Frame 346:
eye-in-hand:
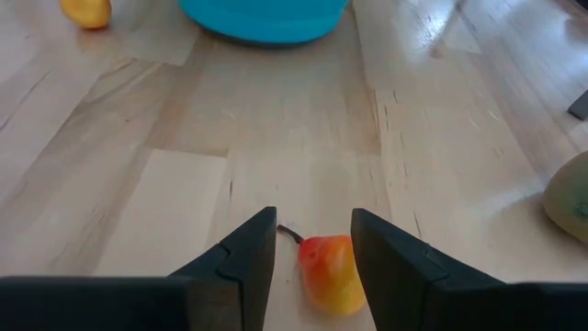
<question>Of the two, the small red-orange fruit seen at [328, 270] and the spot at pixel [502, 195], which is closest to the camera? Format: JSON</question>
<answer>{"result": "small red-orange fruit seen at [328, 270]"}</answer>
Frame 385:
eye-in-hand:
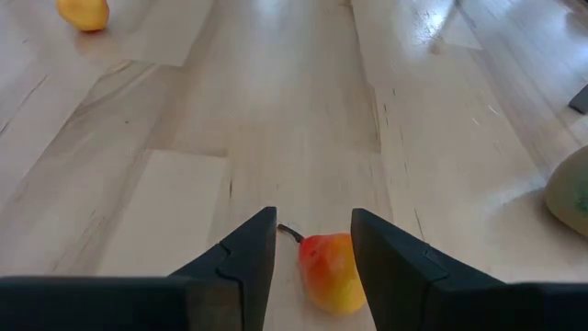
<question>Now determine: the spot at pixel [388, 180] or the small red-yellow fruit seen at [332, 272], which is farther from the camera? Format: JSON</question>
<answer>{"result": "spot at pixel [388, 180]"}</answer>
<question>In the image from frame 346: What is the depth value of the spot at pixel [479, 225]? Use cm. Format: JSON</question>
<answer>{"result_cm": 16.7}</answer>
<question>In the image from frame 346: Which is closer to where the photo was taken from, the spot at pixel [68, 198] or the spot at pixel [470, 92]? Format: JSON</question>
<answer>{"result": "spot at pixel [68, 198]"}</answer>
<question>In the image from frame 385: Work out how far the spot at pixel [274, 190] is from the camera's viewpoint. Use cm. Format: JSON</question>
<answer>{"result_cm": 15.9}</answer>
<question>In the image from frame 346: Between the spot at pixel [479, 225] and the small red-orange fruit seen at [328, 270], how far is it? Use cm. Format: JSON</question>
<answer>{"result_cm": 10.7}</answer>
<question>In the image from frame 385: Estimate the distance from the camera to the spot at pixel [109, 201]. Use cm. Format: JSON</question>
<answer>{"result_cm": 14.2}</answer>
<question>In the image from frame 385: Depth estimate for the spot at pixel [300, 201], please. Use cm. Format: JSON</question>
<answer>{"result_cm": 15.7}</answer>
